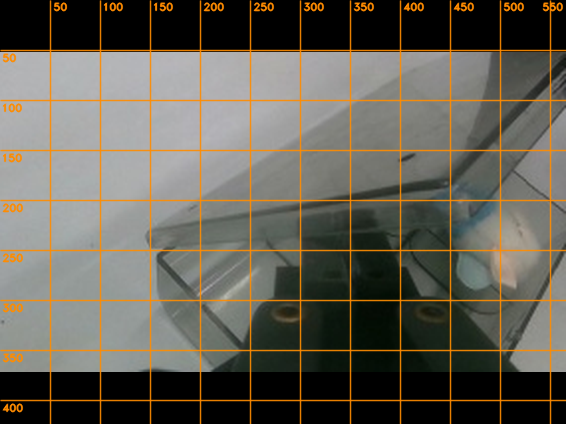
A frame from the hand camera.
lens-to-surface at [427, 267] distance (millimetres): 235
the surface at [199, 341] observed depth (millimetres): 177
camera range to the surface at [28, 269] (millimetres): 184
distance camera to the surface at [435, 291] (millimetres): 231
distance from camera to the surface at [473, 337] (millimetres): 61
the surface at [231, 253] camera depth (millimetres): 212
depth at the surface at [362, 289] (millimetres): 77
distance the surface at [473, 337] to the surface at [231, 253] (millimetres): 160
